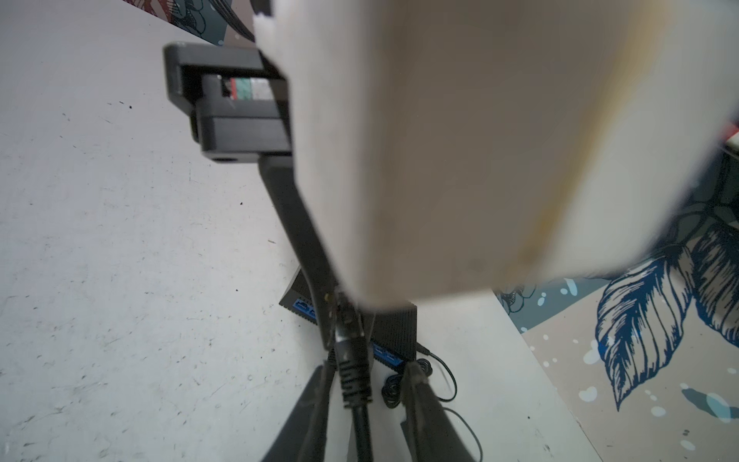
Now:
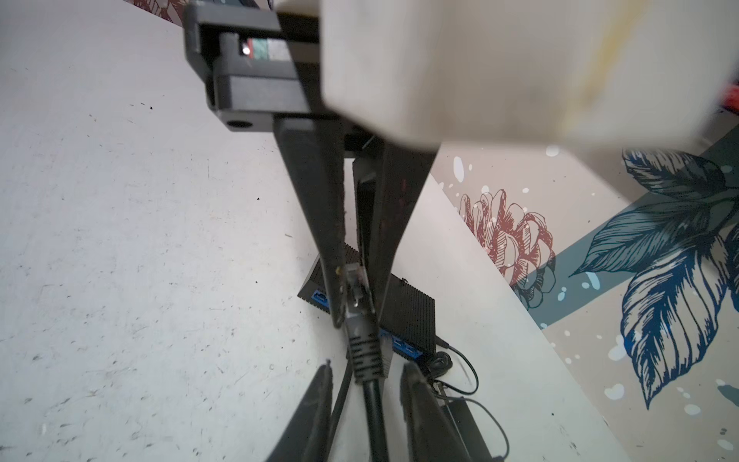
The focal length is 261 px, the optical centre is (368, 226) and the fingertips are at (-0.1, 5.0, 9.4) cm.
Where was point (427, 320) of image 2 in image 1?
[408, 327]
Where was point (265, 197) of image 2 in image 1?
[248, 202]
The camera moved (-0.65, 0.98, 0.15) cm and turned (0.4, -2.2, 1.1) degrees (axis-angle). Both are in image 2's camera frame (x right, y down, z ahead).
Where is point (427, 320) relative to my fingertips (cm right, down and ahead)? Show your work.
Match in image 1: (408, 327)
Lens distortion: small, but non-square pixels can throw off triangulation
Estimated depth ~ 27.1 cm
Right of the camera ~ 6.1 cm
Down from the camera ~ 9.1 cm
From the fingertips = (right, down, depth) - fingertips = (6.1, 9.1, 27.1) - (-0.1, 5.0, 9.4) = (6.2, 4.1, 17.7) cm
Between the fingers? no
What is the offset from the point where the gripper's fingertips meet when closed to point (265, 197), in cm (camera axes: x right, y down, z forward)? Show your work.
Match in image 1: (248, 202)
Lens distortion: small
With the camera's turn undone = (248, 202) rotated by (-0.4, 2.2, -1.1) degrees = (260, 206)
Shift in y = 206 - 197 = 9 px, too small to triangulate
Estimated depth ~ 29.8 cm
Right of the camera ~ -11.8 cm
Down from the camera ~ -3.1 cm
From the fingertips = (right, down, depth) - fingertips = (-11.8, -3.1, 29.8) - (-0.1, 5.0, 9.4) = (-11.7, -8.1, 20.4) cm
Between the fingers? no
